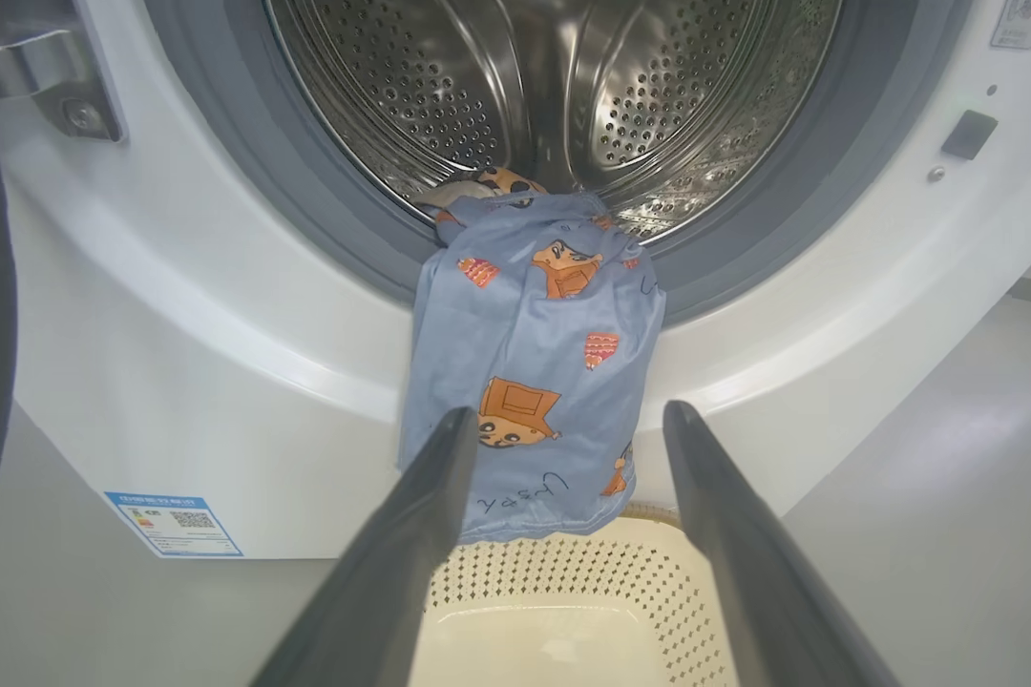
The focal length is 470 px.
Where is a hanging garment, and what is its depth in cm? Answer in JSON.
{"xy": [536, 363], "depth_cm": 24.7}
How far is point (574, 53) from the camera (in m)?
0.47
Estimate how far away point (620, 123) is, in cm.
52.8
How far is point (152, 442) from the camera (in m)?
0.28
